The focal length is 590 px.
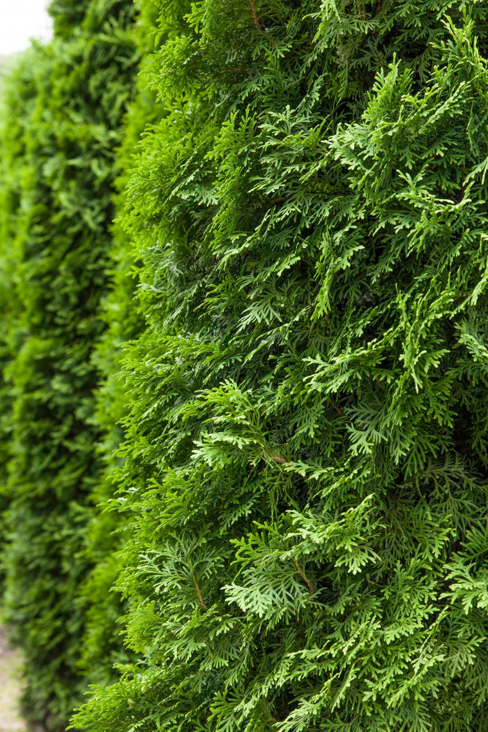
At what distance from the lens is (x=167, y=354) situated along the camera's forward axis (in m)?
2.45

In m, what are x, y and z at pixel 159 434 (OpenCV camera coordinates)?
(-0.38, 0.31, 2.65)

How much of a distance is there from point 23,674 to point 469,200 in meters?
6.23

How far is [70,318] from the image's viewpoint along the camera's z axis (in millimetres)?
5680

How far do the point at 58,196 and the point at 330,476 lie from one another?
4.67 metres

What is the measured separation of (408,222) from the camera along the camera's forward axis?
202 centimetres

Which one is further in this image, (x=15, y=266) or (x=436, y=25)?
(x=15, y=266)

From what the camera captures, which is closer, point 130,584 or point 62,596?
point 130,584

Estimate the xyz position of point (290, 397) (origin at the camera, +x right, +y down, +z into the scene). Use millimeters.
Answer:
(173, 118, 2194)

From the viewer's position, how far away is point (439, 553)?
206 cm

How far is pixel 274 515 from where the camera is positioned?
90.4 inches

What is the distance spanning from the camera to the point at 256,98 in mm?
2346

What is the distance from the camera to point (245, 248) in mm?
2307

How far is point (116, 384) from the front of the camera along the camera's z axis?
14.0 feet

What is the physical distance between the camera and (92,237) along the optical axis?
18.1ft

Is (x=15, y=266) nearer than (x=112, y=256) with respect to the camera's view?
No

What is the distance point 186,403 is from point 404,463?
0.87m

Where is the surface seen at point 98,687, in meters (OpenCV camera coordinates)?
(-0.60, 1.32, 2.42)

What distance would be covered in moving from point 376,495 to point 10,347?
565cm

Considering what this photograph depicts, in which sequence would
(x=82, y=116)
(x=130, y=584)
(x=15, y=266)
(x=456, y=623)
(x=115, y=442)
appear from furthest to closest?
(x=15, y=266), (x=82, y=116), (x=115, y=442), (x=130, y=584), (x=456, y=623)

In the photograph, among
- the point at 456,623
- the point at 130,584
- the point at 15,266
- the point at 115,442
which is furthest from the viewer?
the point at 15,266

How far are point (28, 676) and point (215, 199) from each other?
551cm

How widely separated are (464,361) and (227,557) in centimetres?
115
